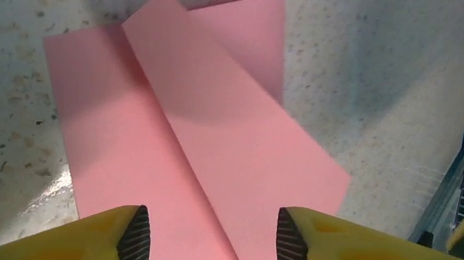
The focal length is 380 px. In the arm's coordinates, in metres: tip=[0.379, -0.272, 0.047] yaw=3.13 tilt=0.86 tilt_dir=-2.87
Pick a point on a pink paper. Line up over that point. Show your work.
Pink paper: pixel (123, 151)
Going straight down, the gripper lands at: (127, 177)
Offset right in the image ≈ -0.001 m
Offset up in the image ≈ 0.009 m
Image right, in the arm's axes = (cos(yaw), sin(yaw)) = (cos(3.13), sin(3.13)) = (-1.000, 0.012)
Image up, in the arm's axes = (-sin(yaw), cos(yaw)) = (-0.012, -1.000)
Move = offset right × image right + offset up × image up = -0.001 × (-1.000, 0.012) + 0.009 × (-0.012, -1.000) = (0.001, -0.009) m
Goal = tip + move = (0.379, -0.272) + (0.001, -0.009) = (0.380, -0.281) m
Length of the move = √(0.001² + (-0.009)²) = 0.009 m
Already lined up (within 0.02 m)? 0.009 < 0.02, so yes
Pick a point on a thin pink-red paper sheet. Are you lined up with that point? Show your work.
Thin pink-red paper sheet: pixel (195, 142)
Going straight down, the gripper lands at: (127, 177)
Offset right in the image ≈ 0.020 m
Offset up in the image ≈ 0.008 m
Image right, in the arm's axes = (cos(yaw), sin(yaw)) = (cos(3.13), sin(3.13)) = (-1.000, 0.012)
Image up, in the arm's axes = (-sin(yaw), cos(yaw)) = (-0.012, -1.000)
Move = offset right × image right + offset up × image up = 0.020 × (-1.000, 0.012) + 0.008 × (-0.012, -1.000) = (-0.020, -0.008) m
Goal = tip + move = (0.379, -0.272) + (-0.020, -0.008) = (0.359, -0.280) m
Length of the move = √((-0.020)² + (-0.008)²) = 0.022 m
Lined up (within 0.02 m)? 0.022 ≥ 0.02, so no
